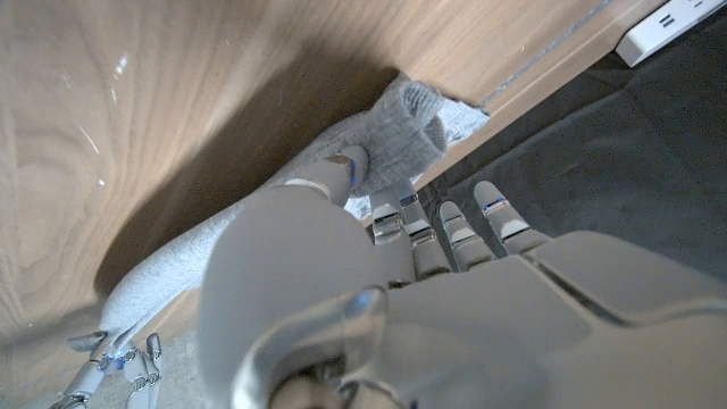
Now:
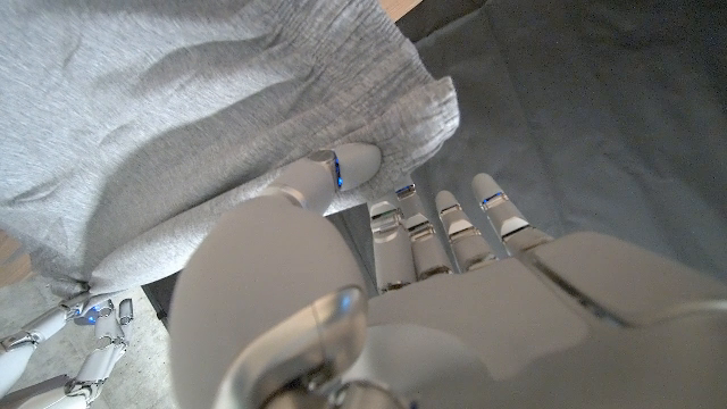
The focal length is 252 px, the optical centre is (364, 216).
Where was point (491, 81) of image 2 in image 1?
[642, 151]
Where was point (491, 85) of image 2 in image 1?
[642, 155]
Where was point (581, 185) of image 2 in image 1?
out of view
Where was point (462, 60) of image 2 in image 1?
[604, 136]
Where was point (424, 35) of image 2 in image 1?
[558, 119]
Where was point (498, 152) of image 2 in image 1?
[661, 218]
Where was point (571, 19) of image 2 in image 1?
out of view
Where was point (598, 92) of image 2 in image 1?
out of view
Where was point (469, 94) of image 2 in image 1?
[616, 165]
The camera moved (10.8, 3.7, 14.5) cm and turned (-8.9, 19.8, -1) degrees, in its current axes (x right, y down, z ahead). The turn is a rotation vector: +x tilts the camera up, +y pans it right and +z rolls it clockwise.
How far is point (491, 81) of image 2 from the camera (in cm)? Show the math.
Match in image 1: (642, 151)
Lens distortion: small, but non-square pixels can throw off triangulation
Depth by eye: about 45.5 cm
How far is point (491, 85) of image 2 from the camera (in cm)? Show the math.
Match in image 1: (642, 155)
Lens distortion: small, but non-square pixels can throw off triangulation
Depth by eye: about 45.6 cm
